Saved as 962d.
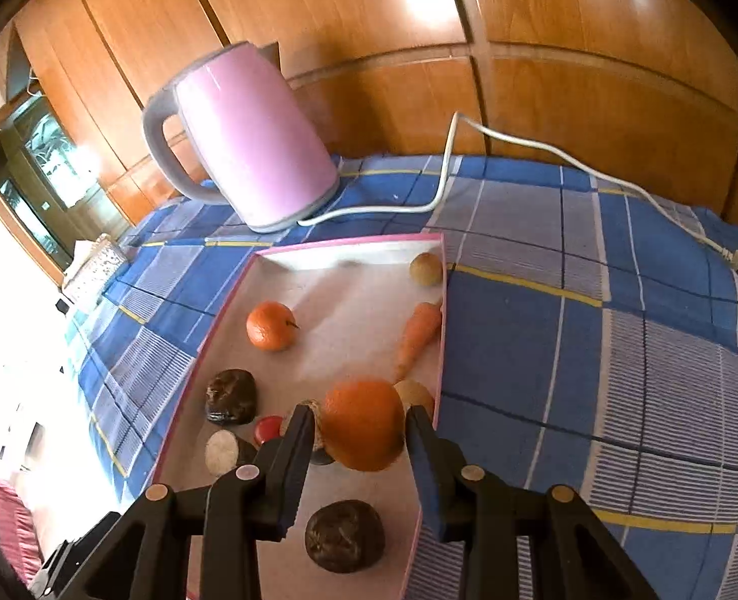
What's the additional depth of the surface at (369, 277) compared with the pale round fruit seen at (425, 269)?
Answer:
3.5 cm
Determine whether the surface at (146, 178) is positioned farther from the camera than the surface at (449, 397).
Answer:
yes
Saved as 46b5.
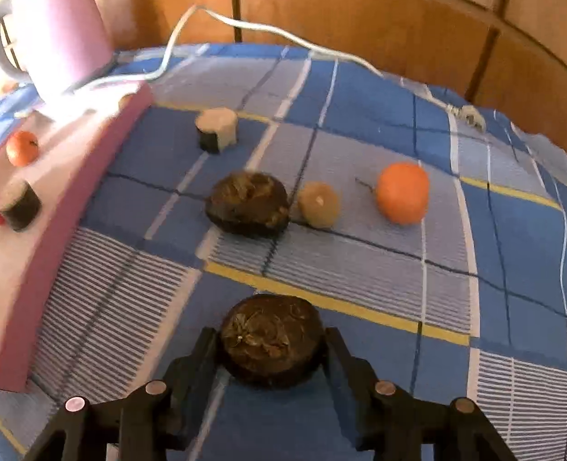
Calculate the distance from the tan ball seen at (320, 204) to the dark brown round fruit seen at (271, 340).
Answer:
8.6 cm
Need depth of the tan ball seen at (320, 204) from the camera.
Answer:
15.9 cm
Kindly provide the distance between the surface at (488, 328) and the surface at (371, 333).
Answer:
8.6 cm
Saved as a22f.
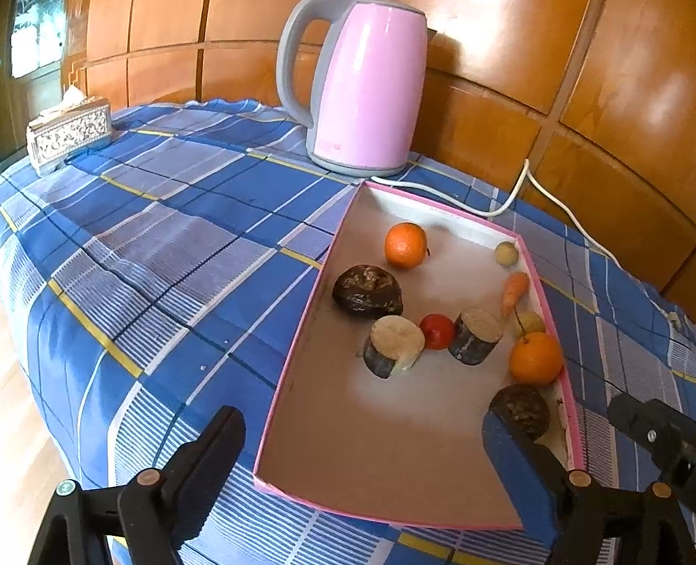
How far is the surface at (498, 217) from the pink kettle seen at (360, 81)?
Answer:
25.7 cm
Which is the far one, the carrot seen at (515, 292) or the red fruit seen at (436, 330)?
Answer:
the carrot
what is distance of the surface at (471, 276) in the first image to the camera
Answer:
24.3 cm
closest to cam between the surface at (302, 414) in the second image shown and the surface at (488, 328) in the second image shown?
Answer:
the surface at (302, 414) in the second image shown
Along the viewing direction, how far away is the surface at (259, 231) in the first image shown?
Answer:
38.2 cm
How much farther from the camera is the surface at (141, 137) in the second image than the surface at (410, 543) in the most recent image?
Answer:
9.3 cm
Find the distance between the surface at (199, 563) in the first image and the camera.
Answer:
13.3 cm
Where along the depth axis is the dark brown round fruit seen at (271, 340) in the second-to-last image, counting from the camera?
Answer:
9.9 cm
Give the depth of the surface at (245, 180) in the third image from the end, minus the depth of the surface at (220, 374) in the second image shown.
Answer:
20.9 cm
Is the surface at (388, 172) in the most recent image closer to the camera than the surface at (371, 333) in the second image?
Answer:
no
